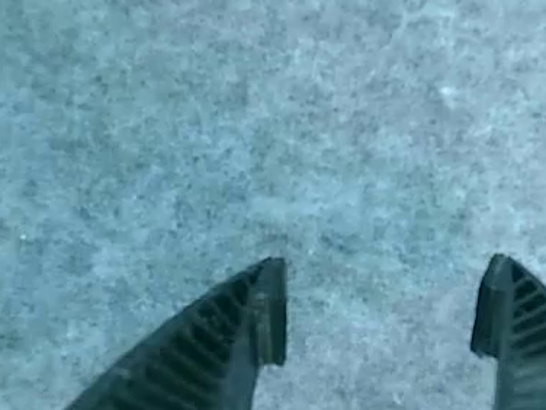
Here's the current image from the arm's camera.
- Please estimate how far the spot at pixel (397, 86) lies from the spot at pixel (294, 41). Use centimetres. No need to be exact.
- ~2 centimeters.
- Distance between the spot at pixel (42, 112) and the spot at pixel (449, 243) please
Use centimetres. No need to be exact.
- ~8 centimeters.
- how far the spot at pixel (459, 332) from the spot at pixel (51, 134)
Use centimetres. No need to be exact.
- ~9 centimeters.
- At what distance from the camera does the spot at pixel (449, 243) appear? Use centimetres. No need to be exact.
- ~13 centimeters.
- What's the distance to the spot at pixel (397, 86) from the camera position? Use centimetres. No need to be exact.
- ~12 centimeters.
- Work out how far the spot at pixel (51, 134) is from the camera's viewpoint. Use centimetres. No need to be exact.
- ~13 centimeters.
